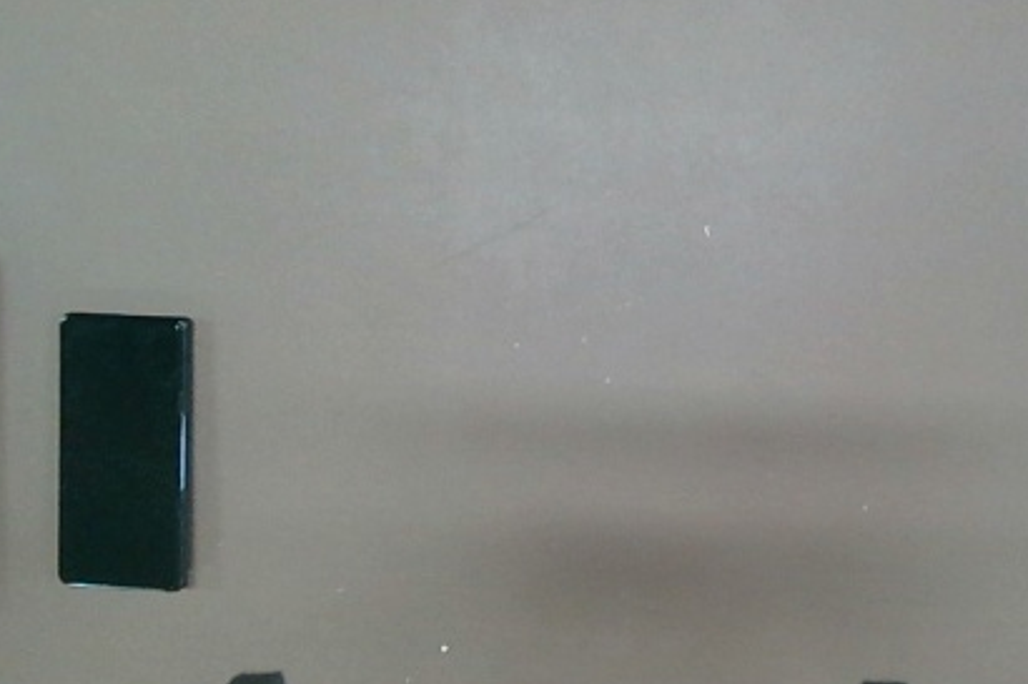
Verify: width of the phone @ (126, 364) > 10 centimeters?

no

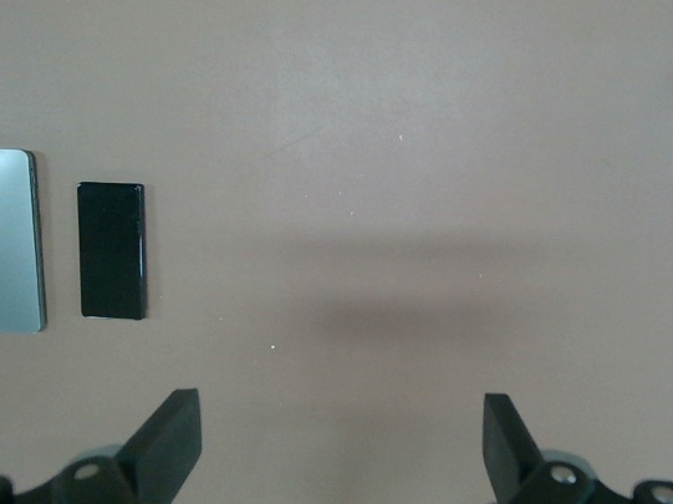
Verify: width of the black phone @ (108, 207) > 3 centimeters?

yes

